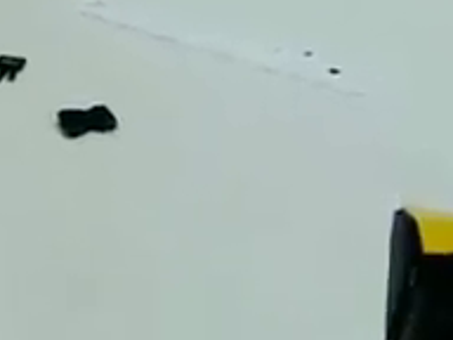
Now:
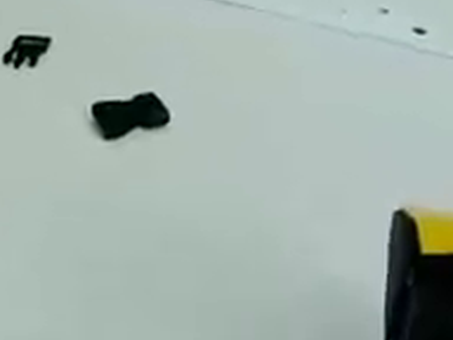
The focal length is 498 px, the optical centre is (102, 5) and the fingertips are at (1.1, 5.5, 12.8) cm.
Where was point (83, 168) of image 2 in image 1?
[50, 176]
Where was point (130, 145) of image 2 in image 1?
[90, 149]
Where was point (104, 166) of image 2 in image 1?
[69, 174]
